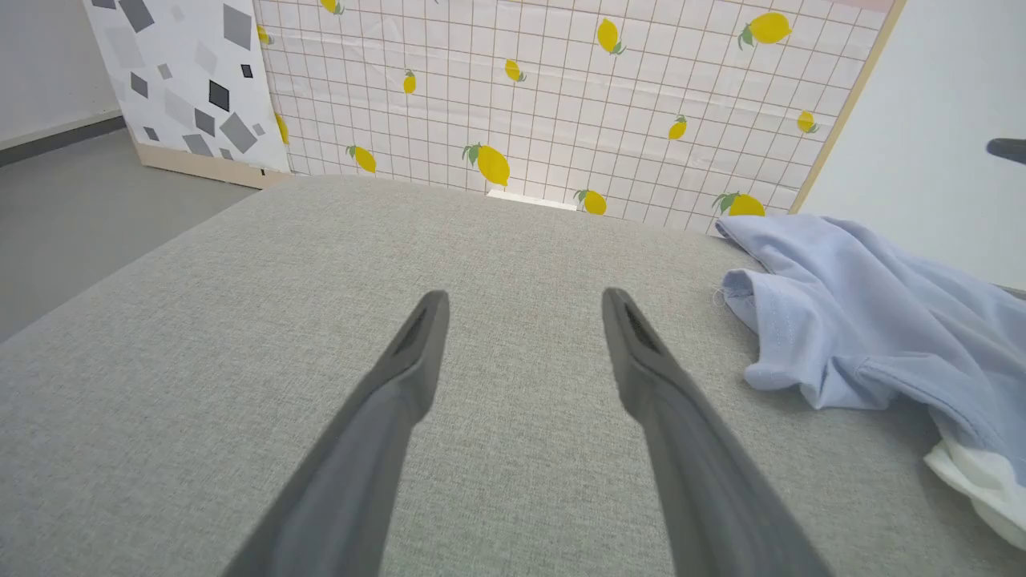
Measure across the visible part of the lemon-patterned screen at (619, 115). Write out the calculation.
Actual size ≈ 127.2 cm
Opposite edges: (277, 115), (841, 115)
Size in pixels = 841 - 277 = 564 px
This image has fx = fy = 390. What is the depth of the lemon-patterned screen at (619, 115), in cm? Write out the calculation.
Distance = focal length * actual size / size in pixels = 390 * 127.2 / 564 = 88.0 cm
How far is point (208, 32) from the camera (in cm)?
90.4
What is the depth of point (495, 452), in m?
0.19
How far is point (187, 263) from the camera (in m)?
0.30
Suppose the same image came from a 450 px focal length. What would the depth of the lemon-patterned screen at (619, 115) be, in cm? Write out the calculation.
Distance = focal length * actual size / size in pixels = 450 * 127.2 / 564 = 101.5 cm
